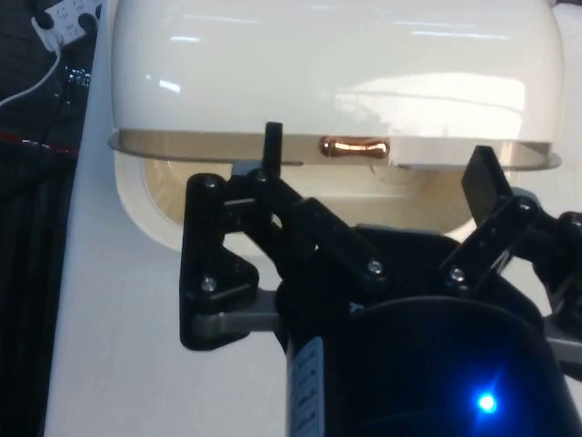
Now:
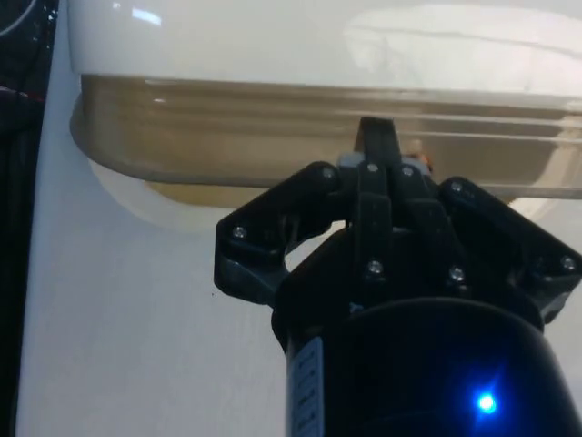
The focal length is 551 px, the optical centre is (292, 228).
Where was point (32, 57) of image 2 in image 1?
[54, 112]
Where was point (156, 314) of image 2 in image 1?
[170, 330]
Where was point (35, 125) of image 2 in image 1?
[57, 172]
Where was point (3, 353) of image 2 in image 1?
[21, 388]
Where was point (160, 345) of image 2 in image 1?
[173, 358]
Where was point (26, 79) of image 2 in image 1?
[49, 132]
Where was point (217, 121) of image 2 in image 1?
[220, 157]
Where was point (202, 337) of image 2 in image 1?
[210, 350]
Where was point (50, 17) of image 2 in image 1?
[71, 76]
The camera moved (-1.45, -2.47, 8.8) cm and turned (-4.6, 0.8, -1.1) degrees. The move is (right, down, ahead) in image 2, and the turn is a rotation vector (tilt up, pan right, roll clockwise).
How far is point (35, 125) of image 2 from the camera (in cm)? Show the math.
Same point in image 1: (57, 172)
Lens distortion: small
Corrected for the turn = (57, 172) rotated by (4.6, -0.8, 1.1) degrees = (47, 122)
Disparity in x = 47 − 35 = 12 px
Pixels from centre = 47 − 292 = -245 px
Depth = (focal length × move right − pixels from centre × move ahead) ÷ disparity = (551 × (-1.45) − (-245) × 8.8) ÷ 12 = (-798.95 − (-2156)) ÷ 12 = 1357.05 ÷ 12 = 113.1 cm
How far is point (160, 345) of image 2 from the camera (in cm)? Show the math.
Same point in image 1: (173, 358)
Lens distortion: small
Corrected for the turn = (173, 358) rotated by (4.6, -0.8, 1.1) degrees = (165, 310)
Disparity in y = 310 − 345 = -35 px
Pixels from centre = 310 − 228 = 82 px
Depth = (focal length × move down − pixels from centre × move ahead) ÷ disparity = (551 × (-2.47) − 82 × 8.8) ÷ (-35) = (-1360.97 − 721.6) ÷ (-35) = -2082.57 ÷ (-35) = 59.5 cm
